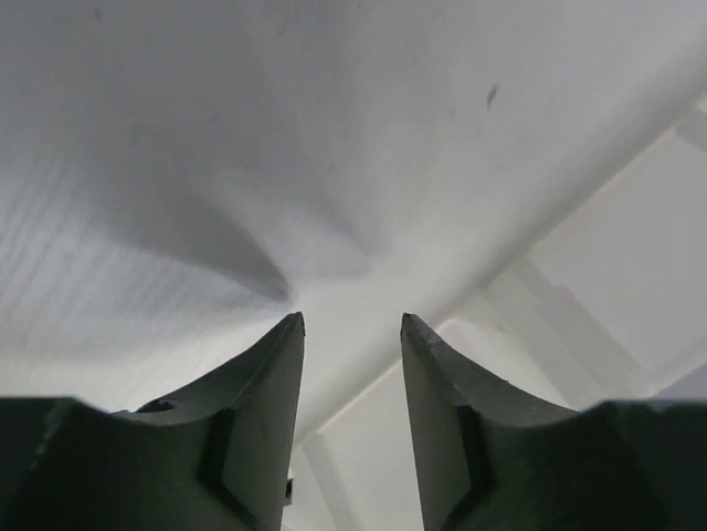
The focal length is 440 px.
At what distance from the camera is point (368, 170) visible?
12.1 cm

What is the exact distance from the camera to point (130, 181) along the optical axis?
9.0 cm

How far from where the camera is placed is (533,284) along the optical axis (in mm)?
209

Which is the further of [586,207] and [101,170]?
[586,207]

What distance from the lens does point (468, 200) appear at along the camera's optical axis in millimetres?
156

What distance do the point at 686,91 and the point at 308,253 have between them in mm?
162

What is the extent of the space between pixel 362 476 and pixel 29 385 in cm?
17.6

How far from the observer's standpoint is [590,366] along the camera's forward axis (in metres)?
0.182

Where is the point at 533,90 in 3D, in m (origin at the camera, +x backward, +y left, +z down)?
(-0.127, -0.052, -0.054)

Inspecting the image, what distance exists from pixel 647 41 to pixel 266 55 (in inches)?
4.89

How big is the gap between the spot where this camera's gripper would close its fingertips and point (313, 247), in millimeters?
31

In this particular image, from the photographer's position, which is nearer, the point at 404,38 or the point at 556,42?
the point at 404,38

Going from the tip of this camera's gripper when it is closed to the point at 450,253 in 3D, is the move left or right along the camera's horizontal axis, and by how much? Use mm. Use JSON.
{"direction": "right", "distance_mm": 40}

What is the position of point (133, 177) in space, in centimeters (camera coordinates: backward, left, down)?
(-8.9, 4.6, -2.0)

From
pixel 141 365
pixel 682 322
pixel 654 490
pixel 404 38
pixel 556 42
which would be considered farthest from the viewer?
pixel 682 322

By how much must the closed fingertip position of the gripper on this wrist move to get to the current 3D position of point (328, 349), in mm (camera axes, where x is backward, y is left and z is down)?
(-43, 11, 17)

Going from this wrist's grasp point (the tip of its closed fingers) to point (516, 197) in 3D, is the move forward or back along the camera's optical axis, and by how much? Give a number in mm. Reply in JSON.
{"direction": "forward", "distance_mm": 20}

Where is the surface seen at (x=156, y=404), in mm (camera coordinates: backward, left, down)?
(-73, 34, 22)

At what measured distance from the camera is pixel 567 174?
0.175 metres

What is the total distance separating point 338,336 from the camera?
188 mm

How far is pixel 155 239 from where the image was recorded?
0.341 feet

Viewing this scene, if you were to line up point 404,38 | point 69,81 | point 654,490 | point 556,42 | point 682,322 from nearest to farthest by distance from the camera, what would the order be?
1. point 654,490
2. point 69,81
3. point 404,38
4. point 556,42
5. point 682,322

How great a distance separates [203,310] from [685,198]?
194 mm

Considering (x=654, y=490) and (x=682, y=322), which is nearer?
(x=654, y=490)

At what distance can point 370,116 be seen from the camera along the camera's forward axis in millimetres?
107

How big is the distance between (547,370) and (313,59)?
0.168 m
